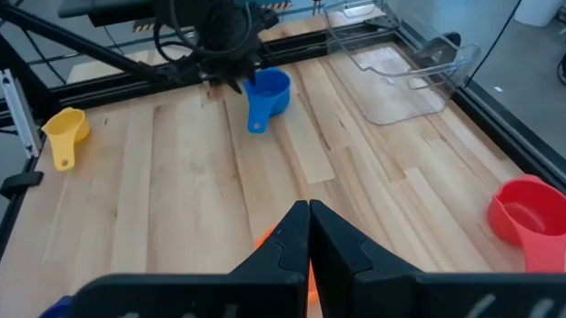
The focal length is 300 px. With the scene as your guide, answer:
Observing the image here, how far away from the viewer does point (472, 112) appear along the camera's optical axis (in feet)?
1.585

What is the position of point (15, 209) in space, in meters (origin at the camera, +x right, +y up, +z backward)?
(-0.403, -0.076, -0.442)

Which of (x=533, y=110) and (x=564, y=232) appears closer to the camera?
(x=564, y=232)

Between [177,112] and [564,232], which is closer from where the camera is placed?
[564,232]

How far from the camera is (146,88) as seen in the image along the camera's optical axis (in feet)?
1.939

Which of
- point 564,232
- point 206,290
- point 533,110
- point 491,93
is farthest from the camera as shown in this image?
point 491,93

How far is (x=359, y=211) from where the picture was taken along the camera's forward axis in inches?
15.60

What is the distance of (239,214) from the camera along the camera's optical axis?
40.6cm

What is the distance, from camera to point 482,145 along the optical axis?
450mm

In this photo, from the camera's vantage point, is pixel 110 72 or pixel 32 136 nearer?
pixel 32 136

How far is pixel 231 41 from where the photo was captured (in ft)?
1.243

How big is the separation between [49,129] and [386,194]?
22.14 inches

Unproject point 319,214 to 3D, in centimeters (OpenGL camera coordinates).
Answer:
(1.1, -1.7, -9.0)

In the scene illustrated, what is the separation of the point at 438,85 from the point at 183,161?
416mm

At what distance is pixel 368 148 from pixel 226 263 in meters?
0.269

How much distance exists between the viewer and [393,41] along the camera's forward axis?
640mm

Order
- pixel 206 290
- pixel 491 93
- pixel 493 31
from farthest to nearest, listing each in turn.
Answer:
pixel 493 31
pixel 491 93
pixel 206 290

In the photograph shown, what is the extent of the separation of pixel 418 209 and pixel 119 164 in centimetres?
46.1

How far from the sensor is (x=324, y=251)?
0.261 ft

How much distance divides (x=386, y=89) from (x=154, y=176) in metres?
0.431

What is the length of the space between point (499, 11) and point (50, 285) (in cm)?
315.1

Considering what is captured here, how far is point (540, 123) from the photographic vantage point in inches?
61.84

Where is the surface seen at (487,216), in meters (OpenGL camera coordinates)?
(0.262, -0.074, -0.374)
